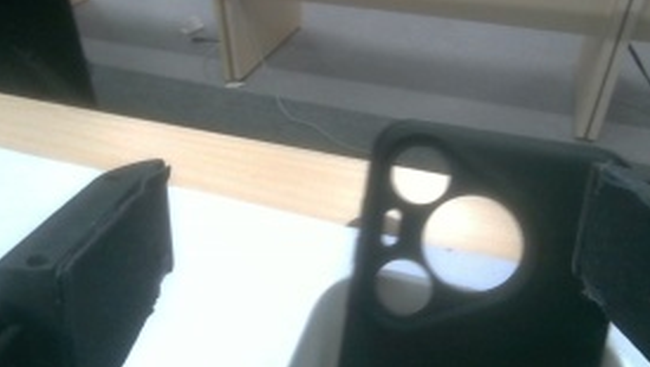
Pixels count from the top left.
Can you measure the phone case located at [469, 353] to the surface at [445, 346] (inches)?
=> 0.3
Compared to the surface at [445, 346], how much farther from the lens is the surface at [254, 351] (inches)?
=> 4.1
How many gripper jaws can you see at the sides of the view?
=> Two
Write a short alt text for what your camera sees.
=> A black phone case with camera cutouts is held up near a gripper jaw, above a white surface and a light wooden edge.
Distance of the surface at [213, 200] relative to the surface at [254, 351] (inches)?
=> 5.0
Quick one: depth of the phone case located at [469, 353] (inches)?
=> 6.4
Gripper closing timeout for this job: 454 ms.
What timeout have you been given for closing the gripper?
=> The gripper closing timeout is 454 ms.
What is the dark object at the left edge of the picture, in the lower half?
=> A black gripper jaw
